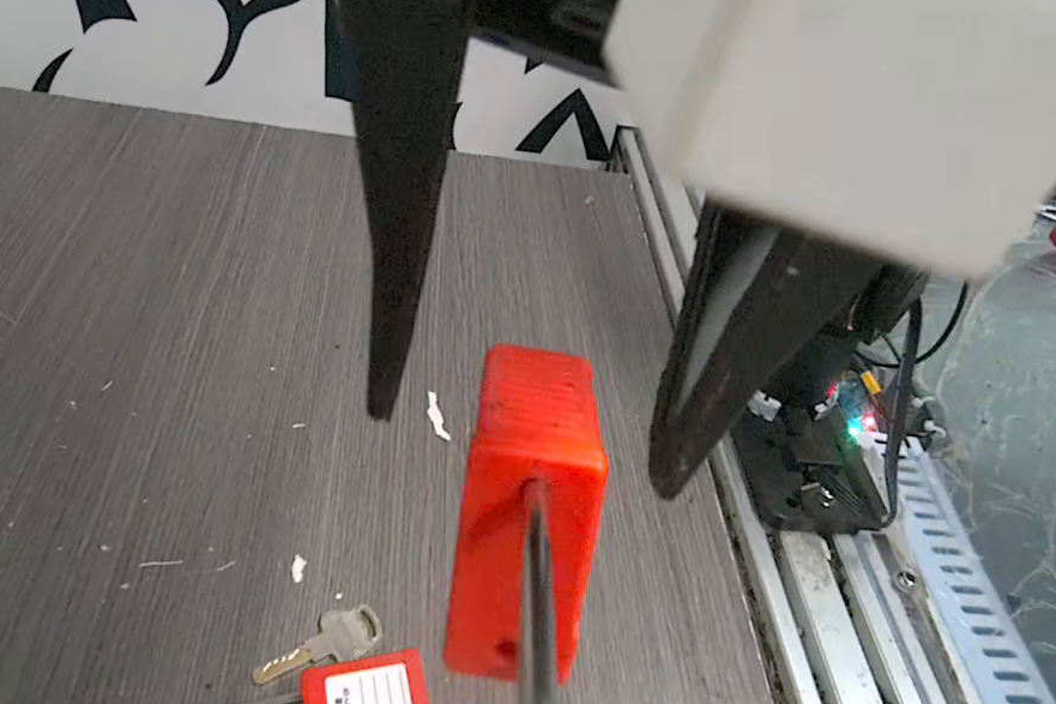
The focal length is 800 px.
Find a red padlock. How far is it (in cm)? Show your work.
Pixel: (538, 411)
Edge pixels: (462, 504), (598, 527)
Span in the image = √((598 − 462)² + (527 − 504)²) = 138 px
True span ≈ 2.0 cm
Depth = focal length × true span / span in the image = 800 × 2.0 / 138 = 11.6 cm
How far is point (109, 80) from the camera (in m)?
0.66
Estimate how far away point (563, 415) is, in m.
0.13
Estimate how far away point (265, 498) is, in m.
0.38
